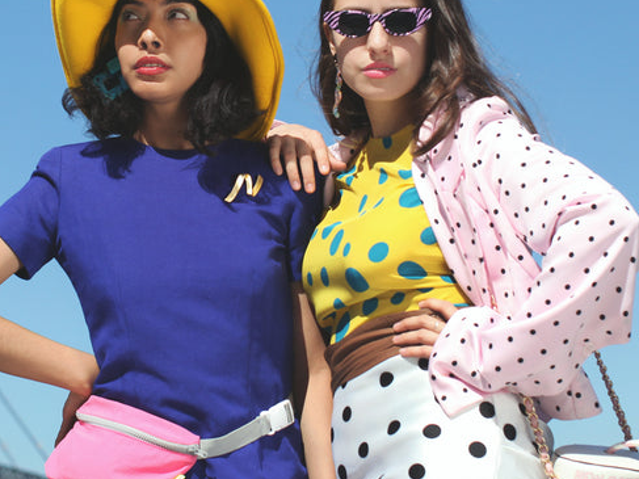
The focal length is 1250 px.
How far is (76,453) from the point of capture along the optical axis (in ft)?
5.57

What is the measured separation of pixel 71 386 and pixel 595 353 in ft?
2.36

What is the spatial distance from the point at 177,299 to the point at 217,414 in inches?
6.5

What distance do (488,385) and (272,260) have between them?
363 mm

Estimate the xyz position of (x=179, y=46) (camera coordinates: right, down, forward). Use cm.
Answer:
(-21, -29, 188)

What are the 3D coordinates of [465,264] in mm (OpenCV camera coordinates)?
(198, 33, 1754)

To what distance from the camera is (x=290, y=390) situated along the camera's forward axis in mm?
1855

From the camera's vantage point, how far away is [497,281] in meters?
1.73

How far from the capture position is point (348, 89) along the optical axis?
2.07 m

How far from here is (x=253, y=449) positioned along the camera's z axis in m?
1.73

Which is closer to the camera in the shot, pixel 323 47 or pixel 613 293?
pixel 613 293

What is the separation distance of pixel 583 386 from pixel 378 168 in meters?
0.43

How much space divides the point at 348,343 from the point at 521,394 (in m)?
0.25

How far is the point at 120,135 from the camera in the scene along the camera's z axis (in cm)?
195

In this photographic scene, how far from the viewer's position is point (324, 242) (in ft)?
5.98

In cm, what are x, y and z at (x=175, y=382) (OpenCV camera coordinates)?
(-20, 20, 172)

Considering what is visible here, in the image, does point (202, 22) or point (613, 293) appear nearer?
point (613, 293)

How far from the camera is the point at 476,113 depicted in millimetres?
1799

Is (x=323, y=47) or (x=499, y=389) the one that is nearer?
(x=499, y=389)

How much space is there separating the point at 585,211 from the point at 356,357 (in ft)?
1.26

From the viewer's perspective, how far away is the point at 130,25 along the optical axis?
1910 mm
